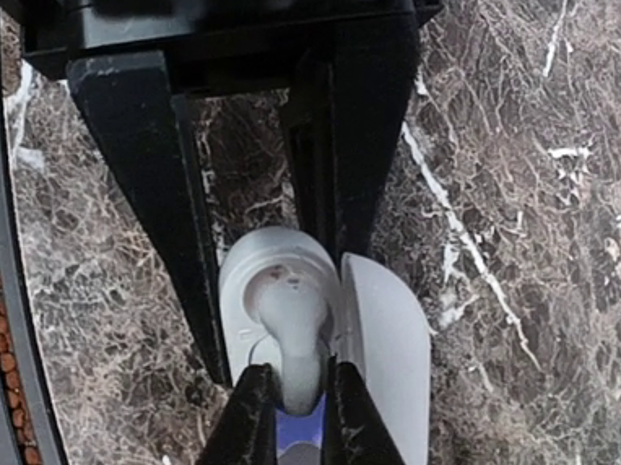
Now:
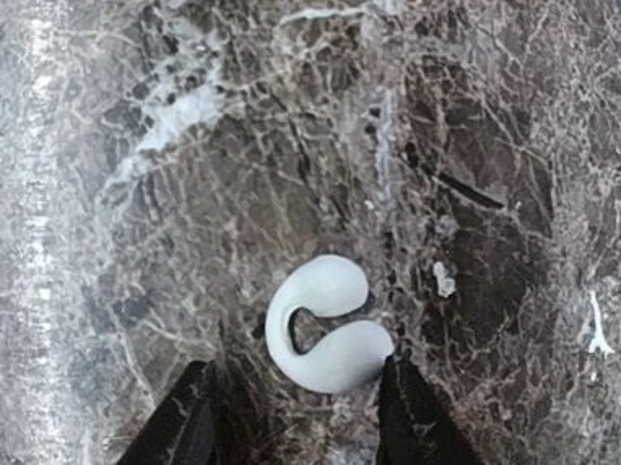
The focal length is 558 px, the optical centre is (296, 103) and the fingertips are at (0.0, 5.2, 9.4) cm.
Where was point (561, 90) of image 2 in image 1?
[383, 213]
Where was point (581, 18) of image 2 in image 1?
[390, 173]
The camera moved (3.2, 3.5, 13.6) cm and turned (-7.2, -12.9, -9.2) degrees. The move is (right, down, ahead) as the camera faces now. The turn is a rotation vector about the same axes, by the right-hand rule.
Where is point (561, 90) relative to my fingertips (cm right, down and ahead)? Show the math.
Same point in image 1: (383, 213)
Lens distortion: large, but it has little effect on this depth
Corrected for the turn = (383, 213) rotated by (7.2, 12.9, 9.2) degrees = (501, 169)
Disparity in y = 169 - 90 = 79 px
Pixels from centre = 169 - 103 = 66 px
Depth = (focal length * move down - pixels from centre * move ahead) / disparity = (558 * 3.5 - 66 * 13.6) / 79 = (1953 - 897.6) / 79 = 1055.4 / 79 = 13.4 cm
Right of the camera ~ 6.9 cm
Down from the camera ~ -0.3 cm
From the fingertips = (right, down, depth) - fingertips = (6.9, -0.3, 13.4) - (0.0, 5.2, 9.4) = (6.9, -5.5, 4.0) cm
Would the fingertips close on that exact spot? no
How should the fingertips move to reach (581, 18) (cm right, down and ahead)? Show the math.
Same point in image 1: (390, 173)
Lens distortion: large, but it has little effect on this depth
Corrected for the turn = (390, 173) rotated by (7.2, 12.9, 9.2) degrees = (517, 130)
Disparity in y = 130 - 18 = 112 px
Pixels from centre = 130 - 103 = 27 px
Depth = (focal length * move down - pixels from centre * move ahead) / disparity = (558 * 3.5 - 27 * 13.6) / 112 = (1953 - 367.2) / 112 = 1585.8 / 112 = 14.2 cm
Right of the camera ~ 8.1 cm
Down from the camera ~ -2.4 cm
From the fingertips = (right, down, depth) - fingertips = (8.1, -2.4, 14.2) - (0.0, 5.2, 9.4) = (8.1, -7.6, 4.8) cm
Would the fingertips close on that exact spot? no
